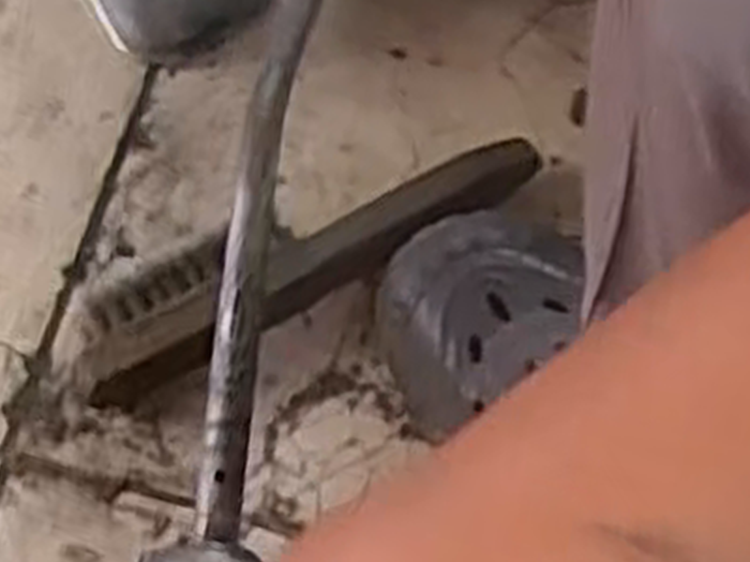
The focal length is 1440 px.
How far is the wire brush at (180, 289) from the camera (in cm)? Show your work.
Edges: (78, 379), (523, 138)
Real size parallel to the image plane ≈ 24.8 cm
Apparent size = √((523 - 78)² + (379 - 138)²) = 506 px
Distance = focal length · real size / apparent size = 1440 · 24.8 / 506 = 70.6 cm
